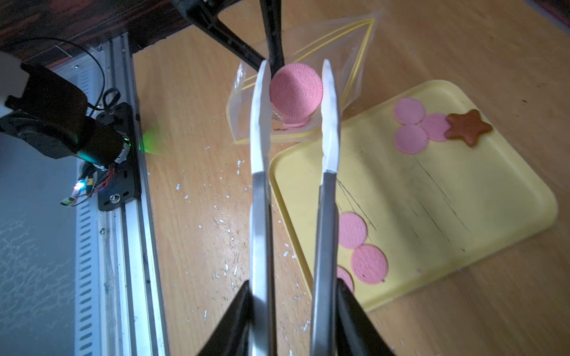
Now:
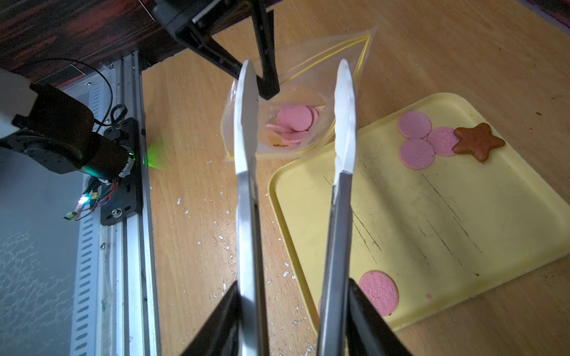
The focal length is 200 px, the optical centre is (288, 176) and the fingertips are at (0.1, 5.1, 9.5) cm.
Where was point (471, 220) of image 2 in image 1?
[459, 201]
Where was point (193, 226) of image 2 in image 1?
[193, 211]
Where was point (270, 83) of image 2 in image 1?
[276, 65]
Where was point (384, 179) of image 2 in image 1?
[379, 164]
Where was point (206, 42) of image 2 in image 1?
[215, 22]
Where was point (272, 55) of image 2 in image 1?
[278, 37]
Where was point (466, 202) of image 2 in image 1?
[455, 184]
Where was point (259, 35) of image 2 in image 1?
[267, 16]
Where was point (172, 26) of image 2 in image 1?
[183, 5]
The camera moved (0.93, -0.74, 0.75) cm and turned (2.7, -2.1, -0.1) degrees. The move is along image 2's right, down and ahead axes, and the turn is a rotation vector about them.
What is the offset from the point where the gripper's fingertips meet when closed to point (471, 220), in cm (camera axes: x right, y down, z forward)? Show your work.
Same point in image 1: (459, 201)
Lens distortion: small
Corrected for the turn = (459, 201) rotated by (-2.7, 2.1, 0.1) degrees = (473, 212)
Shift in y = 212 - 220 = -8 px, too small to triangulate
Depth ≈ 23.6 cm
Right of the camera ≈ 21.6 cm
Down from the camera ≈ 4.9 cm
From the fingertips = (right, down, depth) - fingertips = (21.6, 4.9, 23.6) - (0.1, 5.1, 9.5) = (21.5, -0.2, 14.1) cm
Between the fingers? no
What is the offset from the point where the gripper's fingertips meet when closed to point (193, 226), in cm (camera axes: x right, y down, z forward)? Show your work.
Same point in image 1: (193, 211)
Lens distortion: small
Corrected for the turn = (193, 211) rotated by (-2.7, 2.1, 0.1) degrees = (201, 220)
Shift in x = 201 - 193 = 8 px, too small to triangulate
Depth ≈ 30.8 cm
Right of the camera ≈ -14.7 cm
Down from the camera ≈ 7.3 cm
From the fingertips = (right, down, depth) - fingertips = (-14.7, 7.3, 30.8) - (0.1, 5.1, 9.5) = (-14.8, 2.2, 21.3) cm
Between the fingers? no
